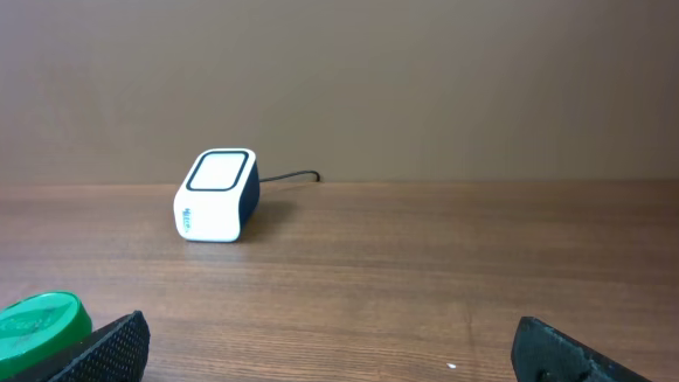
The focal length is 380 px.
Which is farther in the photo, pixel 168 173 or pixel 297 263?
pixel 168 173

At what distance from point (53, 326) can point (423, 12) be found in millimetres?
528

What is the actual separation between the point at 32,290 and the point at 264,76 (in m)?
0.406

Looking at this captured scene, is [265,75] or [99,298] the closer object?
[99,298]

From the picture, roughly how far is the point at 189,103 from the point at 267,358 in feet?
1.480

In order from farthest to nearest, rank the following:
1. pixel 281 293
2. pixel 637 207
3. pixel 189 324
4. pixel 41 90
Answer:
pixel 41 90 > pixel 637 207 > pixel 281 293 > pixel 189 324

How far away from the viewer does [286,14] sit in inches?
21.19

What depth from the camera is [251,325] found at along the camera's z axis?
349mm

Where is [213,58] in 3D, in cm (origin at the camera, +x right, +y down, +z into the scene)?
(-19.4, -20.3, 57.7)

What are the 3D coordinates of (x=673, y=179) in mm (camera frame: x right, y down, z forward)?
(505, -18, 580)

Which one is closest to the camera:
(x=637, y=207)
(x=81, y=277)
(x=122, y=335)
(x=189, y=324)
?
(x=122, y=335)

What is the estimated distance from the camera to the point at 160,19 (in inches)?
22.01

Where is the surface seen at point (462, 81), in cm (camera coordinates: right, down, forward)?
(17.7, -15.9, 55.2)

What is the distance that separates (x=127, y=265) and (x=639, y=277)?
0.562 metres

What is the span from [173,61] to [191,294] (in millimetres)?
381

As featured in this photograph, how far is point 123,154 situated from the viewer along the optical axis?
2.198 feet

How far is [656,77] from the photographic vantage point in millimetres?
524

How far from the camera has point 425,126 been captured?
1.928 ft

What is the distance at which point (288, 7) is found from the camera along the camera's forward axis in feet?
1.752

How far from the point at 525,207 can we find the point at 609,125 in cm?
18.5

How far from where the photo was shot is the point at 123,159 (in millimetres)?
674

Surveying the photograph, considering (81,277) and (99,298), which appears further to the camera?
(81,277)

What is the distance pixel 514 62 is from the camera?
0.534 meters
